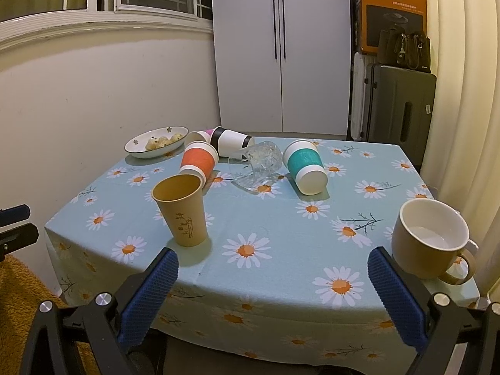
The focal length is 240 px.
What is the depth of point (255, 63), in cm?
158.2
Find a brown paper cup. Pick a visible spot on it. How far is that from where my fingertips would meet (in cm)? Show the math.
Where the fingertips would meet: pixel (273, 250), depth ≈ 12.9 cm
Brown paper cup: pixel (183, 206), depth ≈ 27.6 cm
Forward = object depth - fingertip depth = 27.6 - 12.9 = 14.7 cm
Right of the fingertips ≈ -10.9 cm
Down from the fingertips ≈ -1.1 cm
Total distance = √(forward² + right² + down²) = √(14.7² + (-10.9)² + (-1.1)²) = 18.3 cm
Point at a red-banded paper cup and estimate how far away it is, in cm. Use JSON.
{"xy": [200, 158], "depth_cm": 44.3}
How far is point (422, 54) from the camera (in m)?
0.925
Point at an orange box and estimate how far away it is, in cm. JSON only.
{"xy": [388, 2], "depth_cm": 93.5}
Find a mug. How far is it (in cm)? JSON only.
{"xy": [431, 232], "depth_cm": 27.6}
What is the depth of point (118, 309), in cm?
6.0
